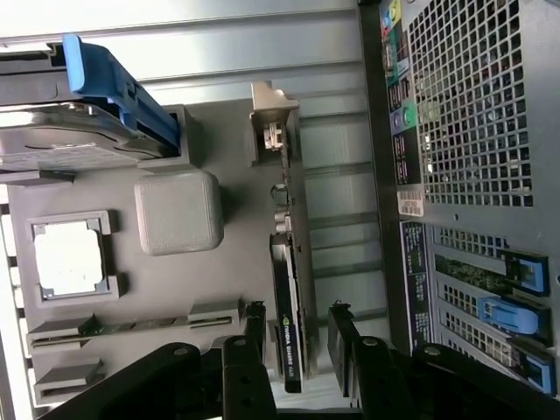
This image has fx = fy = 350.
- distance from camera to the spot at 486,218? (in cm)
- 16.2 cm
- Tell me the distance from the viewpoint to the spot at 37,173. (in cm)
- 21.6 cm
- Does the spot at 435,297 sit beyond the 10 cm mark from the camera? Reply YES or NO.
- YES
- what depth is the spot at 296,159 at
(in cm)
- 26.4 cm
